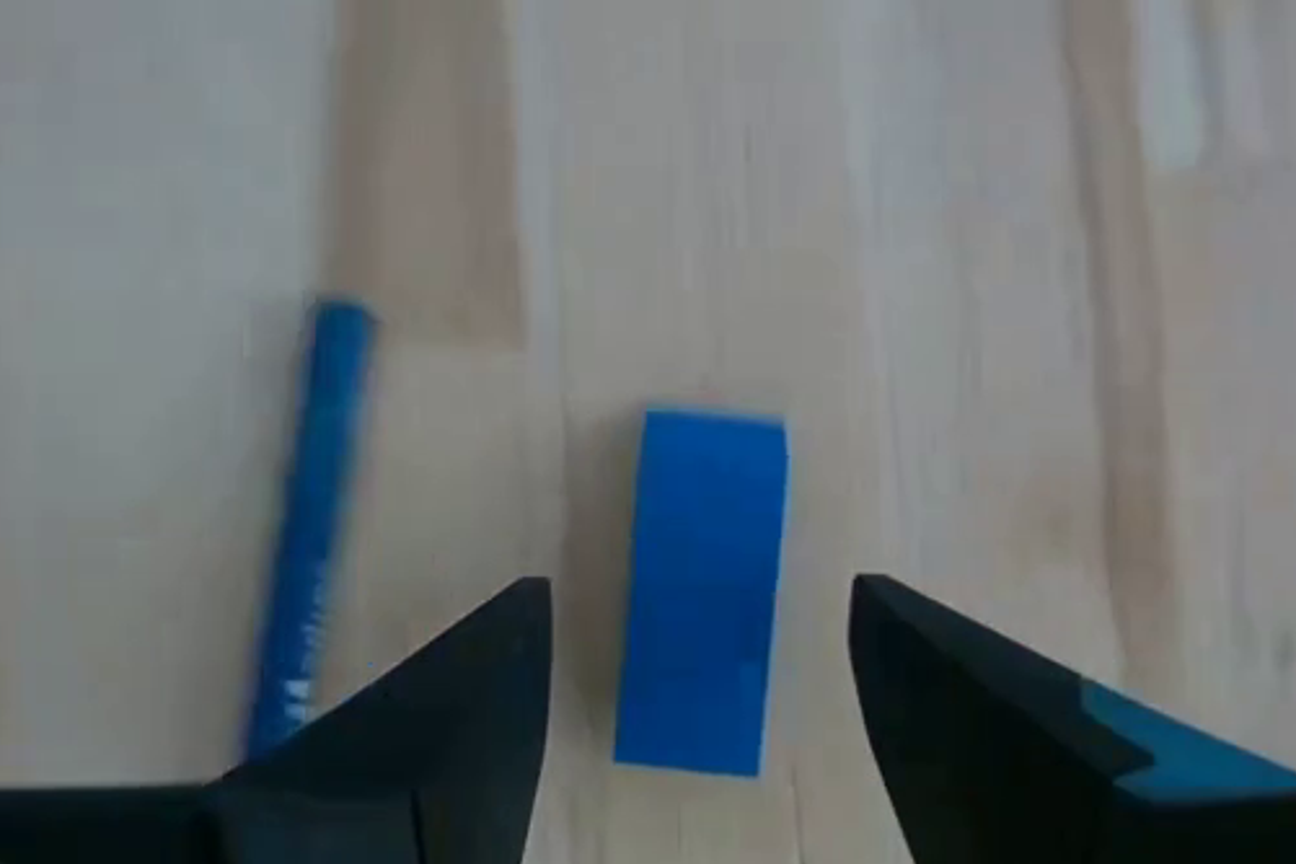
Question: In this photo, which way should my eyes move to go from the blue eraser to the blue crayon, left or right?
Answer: left

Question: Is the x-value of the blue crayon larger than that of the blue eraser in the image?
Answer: no

